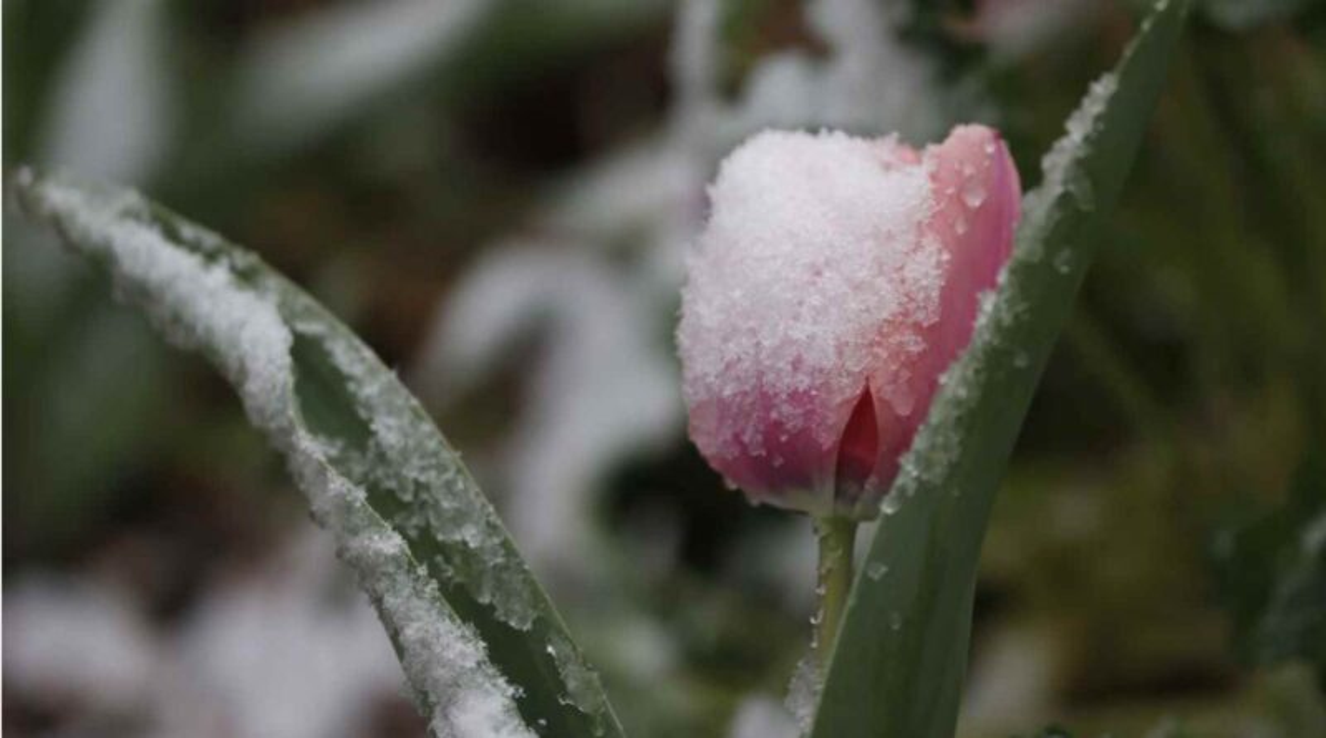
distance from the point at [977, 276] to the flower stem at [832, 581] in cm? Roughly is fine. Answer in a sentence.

Going straight from the point at [977, 276] to the flower stem at [832, 581] covers 5 cm.

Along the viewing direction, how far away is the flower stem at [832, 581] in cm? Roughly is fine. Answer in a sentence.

From the lens, the flower stem at [832, 581] is about 39 cm away.

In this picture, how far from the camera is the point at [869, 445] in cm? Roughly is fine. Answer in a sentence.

The distance from the camera to the point at [869, 445] is 38 cm.

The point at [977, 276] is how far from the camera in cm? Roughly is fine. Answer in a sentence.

From the look of it, the point at [977, 276] is 37 cm from the camera.

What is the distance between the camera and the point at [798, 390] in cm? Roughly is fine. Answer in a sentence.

In camera coordinates, the point at [798, 390] has a depth of 37 cm.

